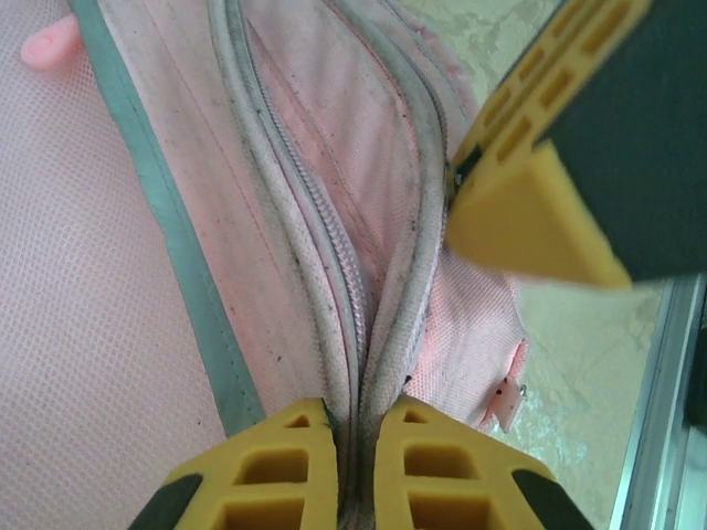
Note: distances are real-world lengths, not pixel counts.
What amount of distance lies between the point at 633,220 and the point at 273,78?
0.091 meters

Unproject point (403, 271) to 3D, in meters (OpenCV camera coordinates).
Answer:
(0.011, 0.002, 0.085)

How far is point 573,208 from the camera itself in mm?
79

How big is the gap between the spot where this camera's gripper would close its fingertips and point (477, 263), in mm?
48

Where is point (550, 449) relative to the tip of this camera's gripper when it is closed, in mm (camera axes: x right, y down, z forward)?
(131, 88, 184)

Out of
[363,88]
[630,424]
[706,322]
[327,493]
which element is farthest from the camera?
[706,322]

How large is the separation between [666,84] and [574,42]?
28 mm

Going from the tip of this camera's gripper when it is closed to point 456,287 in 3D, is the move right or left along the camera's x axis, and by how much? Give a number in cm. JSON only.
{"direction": "right", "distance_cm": 2.5}

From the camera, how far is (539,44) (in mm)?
104

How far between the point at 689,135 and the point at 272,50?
98mm

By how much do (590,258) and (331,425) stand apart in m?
0.059

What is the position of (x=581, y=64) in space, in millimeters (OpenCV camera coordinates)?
(43, -36, 78)

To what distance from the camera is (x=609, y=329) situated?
12.81 inches

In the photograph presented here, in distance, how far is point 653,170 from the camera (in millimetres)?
72

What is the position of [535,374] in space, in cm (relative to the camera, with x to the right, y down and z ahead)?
(12.8, 7.7, 29.4)

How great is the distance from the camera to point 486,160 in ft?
0.328

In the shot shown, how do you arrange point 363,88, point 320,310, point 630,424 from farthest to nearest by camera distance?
point 630,424 > point 363,88 > point 320,310

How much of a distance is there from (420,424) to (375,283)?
0.096ft

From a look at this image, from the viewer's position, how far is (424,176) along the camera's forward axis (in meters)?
0.095

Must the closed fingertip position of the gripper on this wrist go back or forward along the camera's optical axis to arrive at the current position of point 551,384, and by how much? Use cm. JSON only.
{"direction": "forward", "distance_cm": 20.1}

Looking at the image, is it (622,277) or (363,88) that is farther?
(363,88)

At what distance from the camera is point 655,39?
0.204ft

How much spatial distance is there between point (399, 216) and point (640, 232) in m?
0.046

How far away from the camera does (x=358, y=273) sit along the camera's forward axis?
88 mm

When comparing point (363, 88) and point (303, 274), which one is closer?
point (303, 274)

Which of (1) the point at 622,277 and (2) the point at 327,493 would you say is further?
(1) the point at 622,277

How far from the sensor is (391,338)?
81mm
